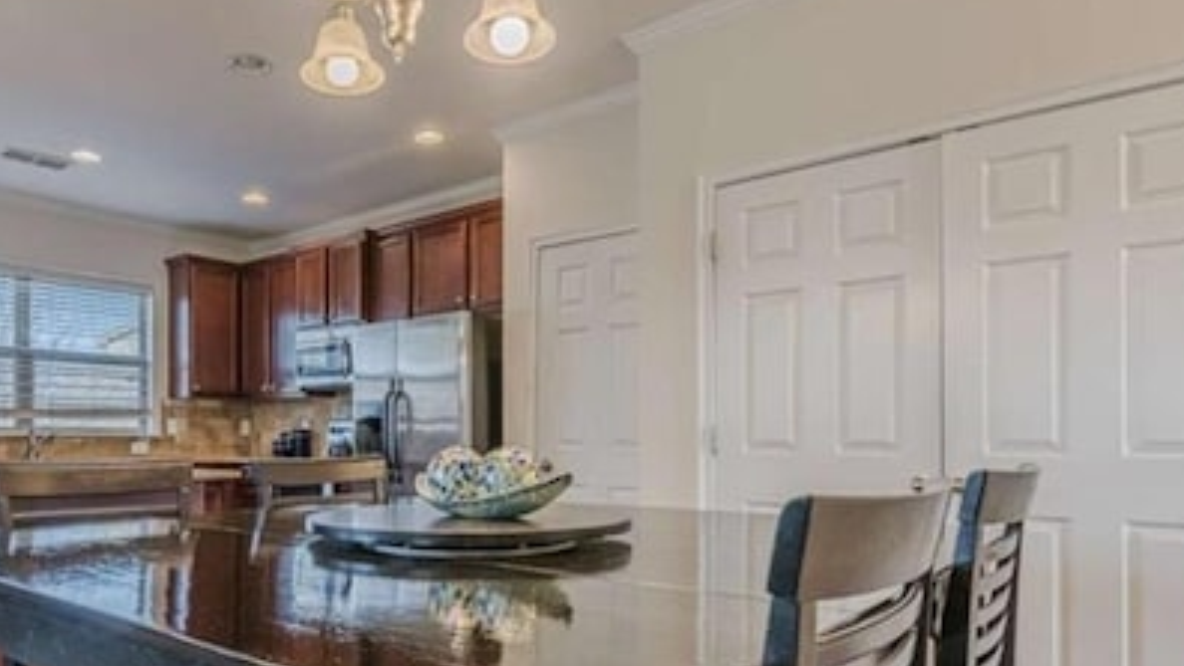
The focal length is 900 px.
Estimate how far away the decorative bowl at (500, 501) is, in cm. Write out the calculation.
Edge pixels: (423, 500), (572, 476)
Actual size ≈ 27.4 cm
Size in the image = √((572 − 423)² + (500 − 476)²) = 151 px
Distance = focal length × actual size / size in the image = 900 × 27.4 / 151 = 163.3 cm
